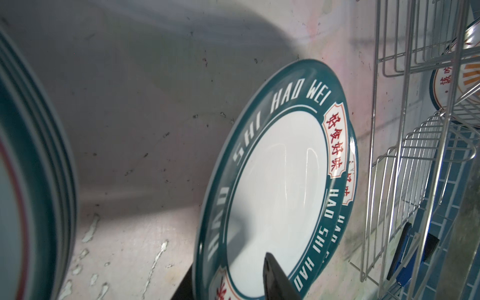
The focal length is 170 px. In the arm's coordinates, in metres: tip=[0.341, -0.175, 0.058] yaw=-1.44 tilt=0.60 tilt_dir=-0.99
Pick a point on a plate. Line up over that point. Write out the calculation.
Plate: pixel (272, 205)
Going straight down, the gripper lands at: (217, 243)
Gap right in the image ≈ 0.057 m
Gap up in the image ≈ 0.006 m
Image right, in the arm's axes = (cos(yaw), sin(yaw)) = (cos(-1.44), sin(-1.44)) = (0.130, -0.991)
Image up, in the arm's axes = (-sin(yaw), cos(yaw)) = (0.991, 0.130)
Move = gap right × image right + gap up × image up = 0.057 × (0.130, -0.991) + 0.006 × (0.991, 0.130) = (0.013, -0.056) m
New position = tip + move = (0.341, -0.175) + (0.013, -0.056) = (0.354, -0.231) m
Distance to move = √(0.013² + (-0.056)²) = 0.057 m
Lined up before the move (within 0.02 m)? 0.057 ≥ 0.02, so no
